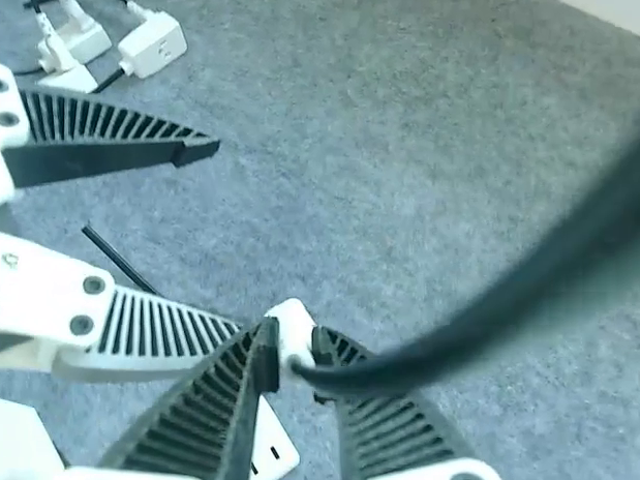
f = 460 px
[request] What is the distance between the camera and the spot at (270, 378), in millimetres? Just the number.
[reply] 113
[request] From this vantage point, how far off is the spot at (347, 119), in millimetres? Just the number.
[reply] 336
[request] In this photo, does the spot at (245, 369) lie less than 220 mm from the point the shot was taken from? (Y/N)
[reply] Y
[request] Say how far the spot at (499, 19) is from the spot at (528, 211). (Unit: millimetres) Just the number.
[reply] 170
[request] The spot at (499, 19) is how far from the camera, in millimetres? Just the number.
[reply] 368
